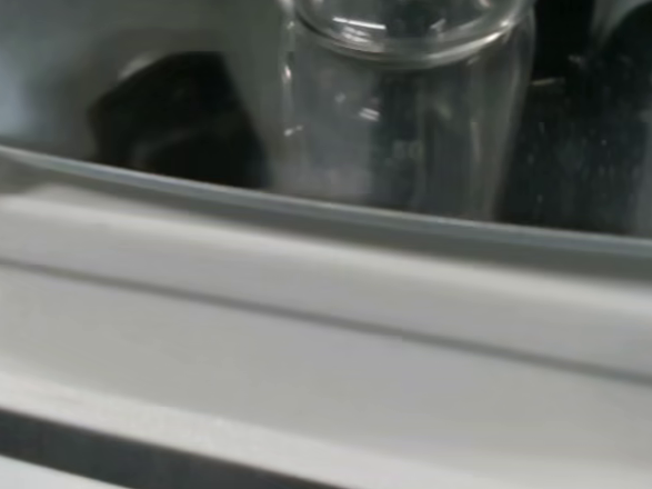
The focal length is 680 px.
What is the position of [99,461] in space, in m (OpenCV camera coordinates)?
(-0.029, 0.028, 0.088)

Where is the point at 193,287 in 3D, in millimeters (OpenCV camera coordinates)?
(-20, 7, 105)

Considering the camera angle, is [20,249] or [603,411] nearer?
[603,411]

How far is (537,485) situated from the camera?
8.3 centimetres

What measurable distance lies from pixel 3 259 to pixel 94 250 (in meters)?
0.015

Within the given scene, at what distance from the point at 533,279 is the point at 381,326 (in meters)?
0.025

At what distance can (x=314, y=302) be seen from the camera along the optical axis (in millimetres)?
102

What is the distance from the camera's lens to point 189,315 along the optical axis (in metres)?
0.102

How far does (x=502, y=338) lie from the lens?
0.316 feet

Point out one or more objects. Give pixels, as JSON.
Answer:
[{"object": "beaker", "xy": [403, 103]}]

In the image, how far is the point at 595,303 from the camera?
0.099m

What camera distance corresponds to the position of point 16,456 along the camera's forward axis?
89 millimetres

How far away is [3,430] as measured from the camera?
0.091 m

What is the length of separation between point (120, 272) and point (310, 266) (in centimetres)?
3.0

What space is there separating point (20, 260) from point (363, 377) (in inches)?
2.33

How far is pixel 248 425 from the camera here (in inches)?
3.53
